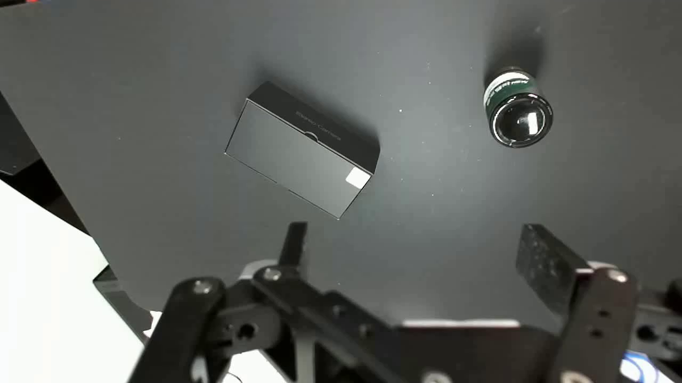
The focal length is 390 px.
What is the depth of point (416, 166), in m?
0.61
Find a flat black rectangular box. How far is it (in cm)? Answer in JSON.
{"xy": [298, 154], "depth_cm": 55.4}
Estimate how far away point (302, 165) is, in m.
0.56
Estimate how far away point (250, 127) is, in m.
0.54
